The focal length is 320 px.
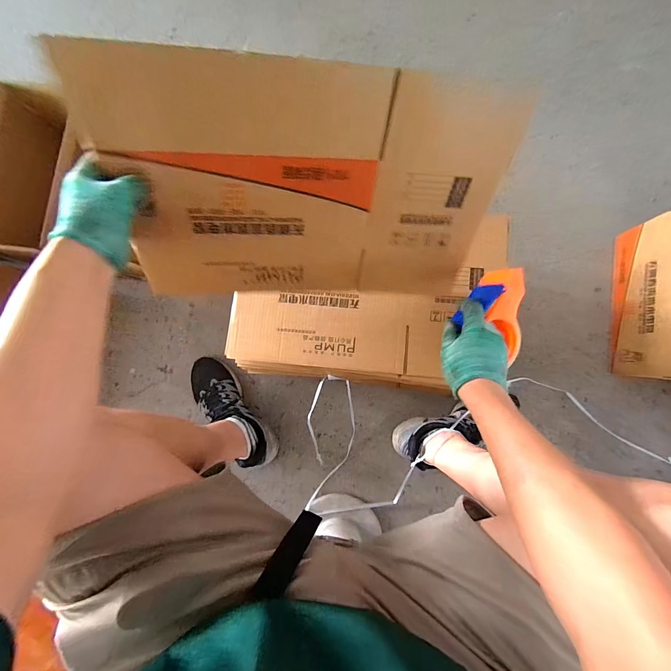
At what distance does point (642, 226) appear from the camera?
2.200 ft

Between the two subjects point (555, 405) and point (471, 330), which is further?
point (555, 405)

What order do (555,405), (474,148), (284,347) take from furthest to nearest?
(555,405) → (284,347) → (474,148)

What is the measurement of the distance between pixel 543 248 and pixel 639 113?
37.3 centimetres

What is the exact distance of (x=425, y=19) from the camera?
82.0cm

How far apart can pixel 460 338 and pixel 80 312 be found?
44.3 cm

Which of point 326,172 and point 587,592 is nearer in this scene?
point 587,592

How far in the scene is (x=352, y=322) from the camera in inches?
23.11

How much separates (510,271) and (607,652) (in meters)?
0.42

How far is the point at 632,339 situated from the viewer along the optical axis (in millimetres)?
678

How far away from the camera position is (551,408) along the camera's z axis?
0.73 meters

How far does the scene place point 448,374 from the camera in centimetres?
43.3

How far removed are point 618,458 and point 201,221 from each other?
3.161 feet

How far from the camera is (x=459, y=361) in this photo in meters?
0.43

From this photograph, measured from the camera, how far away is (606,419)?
74.9 cm

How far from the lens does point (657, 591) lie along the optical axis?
234mm

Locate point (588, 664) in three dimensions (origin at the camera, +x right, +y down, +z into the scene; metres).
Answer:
(0.194, 0.253, 0.245)

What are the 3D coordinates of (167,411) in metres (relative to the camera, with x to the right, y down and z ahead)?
(-0.405, 0.184, 0.770)

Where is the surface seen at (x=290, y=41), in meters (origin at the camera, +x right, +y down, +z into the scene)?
(-0.130, -0.843, 0.913)

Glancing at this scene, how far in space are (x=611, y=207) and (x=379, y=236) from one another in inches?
25.03

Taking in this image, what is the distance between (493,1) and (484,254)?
78.1 centimetres

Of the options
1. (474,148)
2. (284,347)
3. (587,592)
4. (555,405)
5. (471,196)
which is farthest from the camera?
(555,405)

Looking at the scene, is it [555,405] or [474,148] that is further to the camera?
[555,405]
